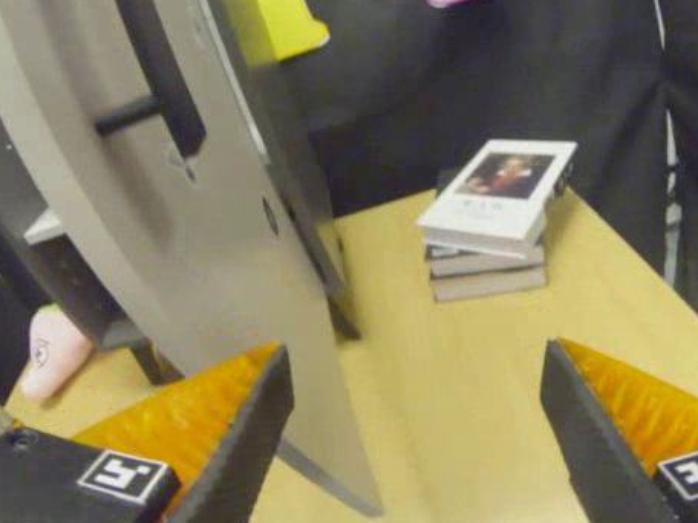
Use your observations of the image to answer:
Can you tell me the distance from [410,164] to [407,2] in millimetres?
282

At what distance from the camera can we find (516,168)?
1.852ft

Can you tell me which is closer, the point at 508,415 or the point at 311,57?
the point at 508,415

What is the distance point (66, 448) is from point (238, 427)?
0.138ft

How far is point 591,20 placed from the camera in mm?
577

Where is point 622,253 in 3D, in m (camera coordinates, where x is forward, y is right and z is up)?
(0.525, 0.326, -0.001)

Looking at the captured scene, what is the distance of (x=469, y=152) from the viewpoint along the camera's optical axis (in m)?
0.723

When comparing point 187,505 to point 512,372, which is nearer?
point 187,505

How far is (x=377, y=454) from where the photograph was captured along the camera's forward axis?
45.9 centimetres

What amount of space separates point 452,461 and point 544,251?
285 mm

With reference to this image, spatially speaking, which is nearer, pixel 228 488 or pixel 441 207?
pixel 228 488

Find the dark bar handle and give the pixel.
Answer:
(133, 0)

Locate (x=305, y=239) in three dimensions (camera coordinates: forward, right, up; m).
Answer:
(0.472, -0.042, 0.023)

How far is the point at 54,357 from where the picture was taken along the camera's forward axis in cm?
59.1

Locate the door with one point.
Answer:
[69, 124]

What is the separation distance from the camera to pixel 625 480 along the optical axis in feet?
0.250

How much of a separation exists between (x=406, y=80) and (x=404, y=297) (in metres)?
0.346

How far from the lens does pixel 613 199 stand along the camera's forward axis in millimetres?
773

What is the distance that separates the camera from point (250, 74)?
36.9 centimetres
